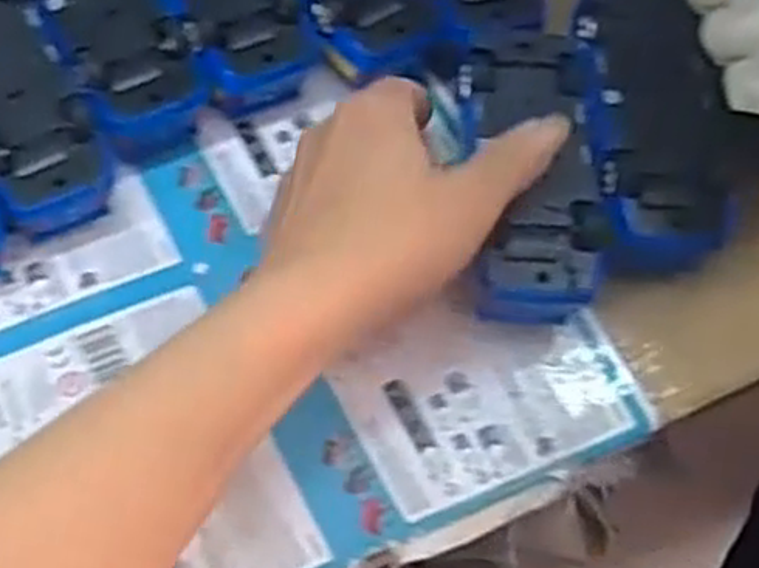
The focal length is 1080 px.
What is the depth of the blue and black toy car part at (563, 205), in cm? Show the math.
Endpoints: (521, 37), (544, 323)
Real size ≈ 12.2 cm
Apparent size = √((544 − 521)² + (323 − 37)²) = 287 px
Distance = focal length × real size / apparent size = 1080 × 12.2 / 287 = 45.9 cm
